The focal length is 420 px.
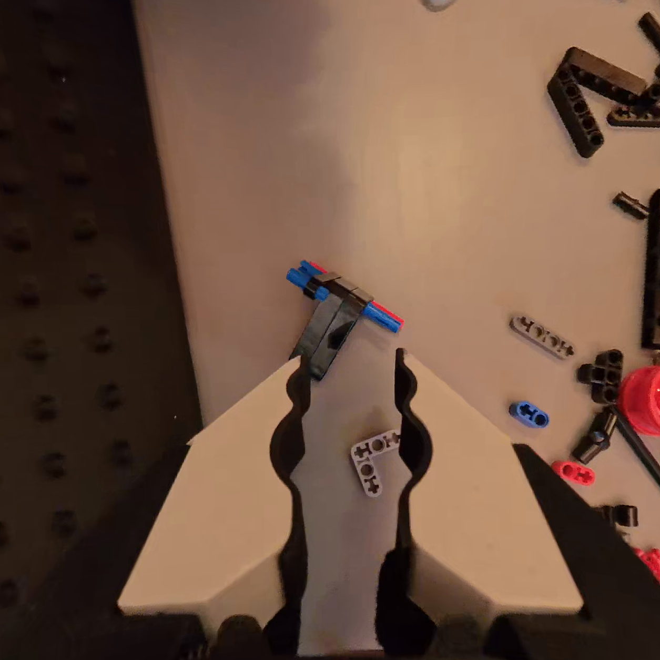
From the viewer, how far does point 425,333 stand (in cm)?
18.5

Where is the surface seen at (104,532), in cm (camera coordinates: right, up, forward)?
(-3.9, -3.6, 7.1)

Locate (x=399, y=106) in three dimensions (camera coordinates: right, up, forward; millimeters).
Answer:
(32, 97, 207)

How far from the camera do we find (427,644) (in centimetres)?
15.6

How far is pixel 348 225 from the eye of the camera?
19.6 centimetres

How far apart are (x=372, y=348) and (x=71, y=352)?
116mm

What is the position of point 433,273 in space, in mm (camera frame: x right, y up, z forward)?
(46, 23, 191)

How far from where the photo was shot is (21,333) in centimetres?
16.6

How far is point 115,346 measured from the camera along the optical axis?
0.165 m

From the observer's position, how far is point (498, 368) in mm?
182

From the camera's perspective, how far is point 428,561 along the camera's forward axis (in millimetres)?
63

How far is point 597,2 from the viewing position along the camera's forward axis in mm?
217

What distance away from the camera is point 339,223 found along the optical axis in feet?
0.644
